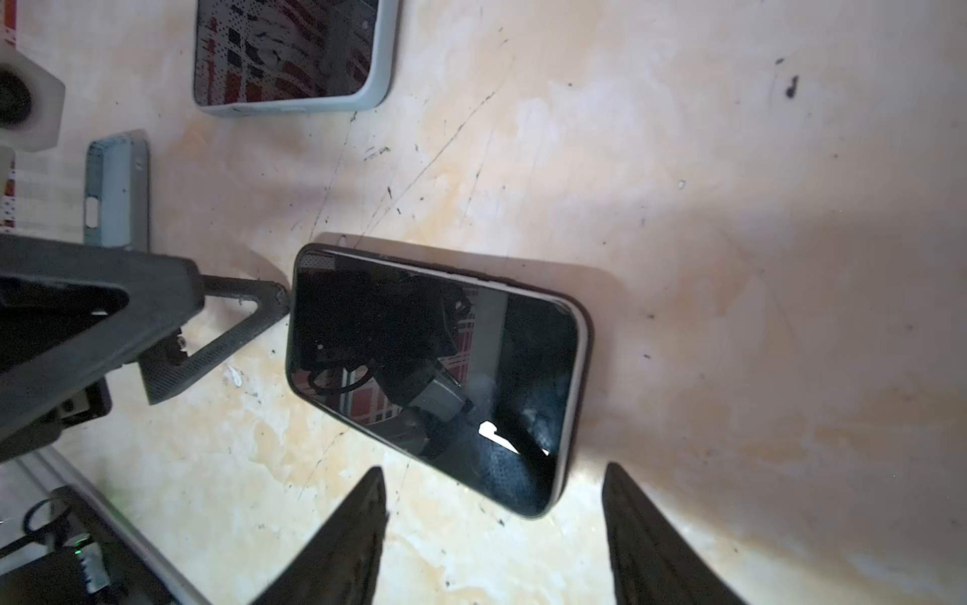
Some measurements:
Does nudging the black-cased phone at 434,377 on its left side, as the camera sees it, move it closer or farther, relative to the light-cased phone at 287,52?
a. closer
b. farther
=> b
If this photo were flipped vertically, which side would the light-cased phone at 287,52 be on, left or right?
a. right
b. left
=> b
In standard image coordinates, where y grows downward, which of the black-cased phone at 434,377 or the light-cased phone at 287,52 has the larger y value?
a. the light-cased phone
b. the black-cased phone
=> b
